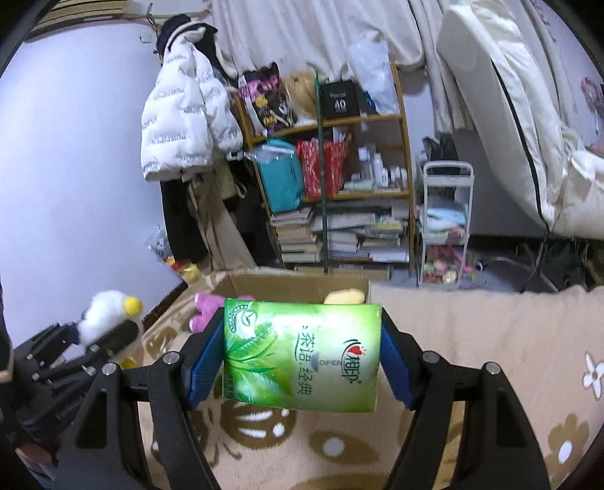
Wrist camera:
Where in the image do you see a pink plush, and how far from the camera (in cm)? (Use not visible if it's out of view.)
x=205, y=309, 29.5 cm
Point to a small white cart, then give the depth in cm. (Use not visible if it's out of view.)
x=446, y=226, 74.7 cm
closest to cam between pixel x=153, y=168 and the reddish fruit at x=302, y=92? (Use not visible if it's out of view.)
not visible
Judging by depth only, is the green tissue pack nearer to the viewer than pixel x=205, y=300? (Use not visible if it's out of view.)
yes
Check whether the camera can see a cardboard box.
yes
